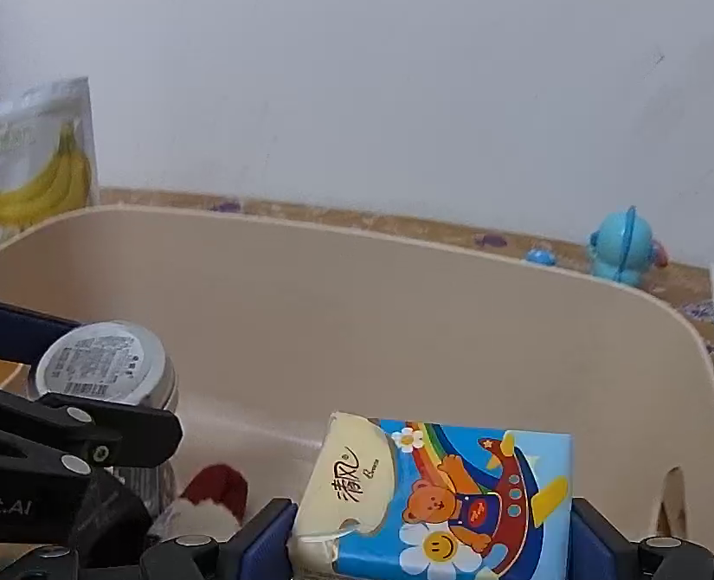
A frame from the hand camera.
- In three-dimensional space, how far apart are the point at <420, 576> and the tissue pack @ <445, 513>? No need to be exact.
- 14 mm
- Find the difference in distance from the camera, the point at <253, 299> versus the tissue pack @ <445, 513>. No need to be exact.
- 172 mm
- Not the pixel distance, the real one: how far is the point at <578, 93> from the point at <253, 299>? No need to be exact.
- 342 mm
- How long would a straight line from the point at <257, 390> to the point at <618, 150> be? No need to be exact.
- 364 mm
- For this image, is the camera closer to the point at <26, 485> or not, when compared with the point at <578, 93>? Yes or no?
- Yes
